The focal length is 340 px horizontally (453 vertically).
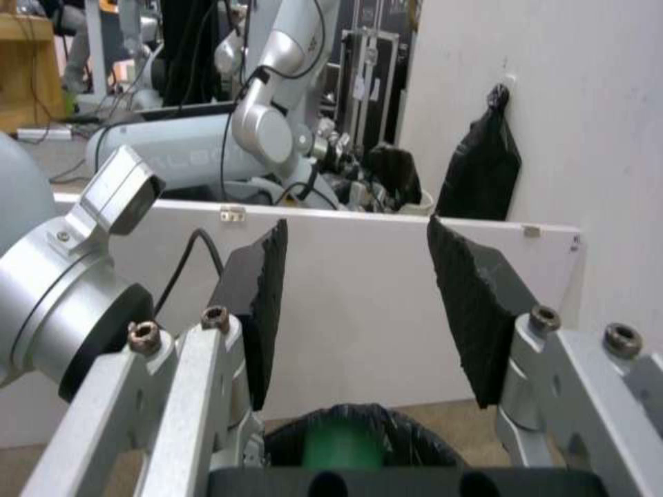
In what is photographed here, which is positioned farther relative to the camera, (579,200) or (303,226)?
(579,200)

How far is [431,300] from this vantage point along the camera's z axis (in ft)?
2.584

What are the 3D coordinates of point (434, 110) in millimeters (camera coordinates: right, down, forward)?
(481, -498, 1565)

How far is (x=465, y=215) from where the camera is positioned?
4.066ft

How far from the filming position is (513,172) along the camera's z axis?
1.066 m

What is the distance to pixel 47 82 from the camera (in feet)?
7.341

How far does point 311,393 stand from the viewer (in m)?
0.784

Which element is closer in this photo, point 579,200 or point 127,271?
point 127,271

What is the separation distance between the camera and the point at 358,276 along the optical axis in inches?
28.29

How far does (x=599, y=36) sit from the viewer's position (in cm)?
83.2

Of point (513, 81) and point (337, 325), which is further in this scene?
point (513, 81)

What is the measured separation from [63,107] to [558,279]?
297.0 centimetres

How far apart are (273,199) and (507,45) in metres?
0.883

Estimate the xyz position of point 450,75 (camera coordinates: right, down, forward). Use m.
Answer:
(0.517, -0.573, 1.445)

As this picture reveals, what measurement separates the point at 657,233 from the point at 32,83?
312.8 cm

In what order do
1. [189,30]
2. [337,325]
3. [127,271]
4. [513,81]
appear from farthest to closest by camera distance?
[189,30] → [513,81] → [337,325] → [127,271]

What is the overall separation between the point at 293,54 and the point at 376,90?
1.561 m

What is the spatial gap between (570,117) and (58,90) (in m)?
2.926

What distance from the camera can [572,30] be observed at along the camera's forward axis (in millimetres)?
904

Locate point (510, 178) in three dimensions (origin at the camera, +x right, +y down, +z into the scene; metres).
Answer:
(0.577, -0.177, 1.072)

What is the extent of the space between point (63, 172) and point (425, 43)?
176.2cm

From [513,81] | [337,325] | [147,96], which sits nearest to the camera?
[337,325]

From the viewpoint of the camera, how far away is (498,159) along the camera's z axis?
43.49 inches
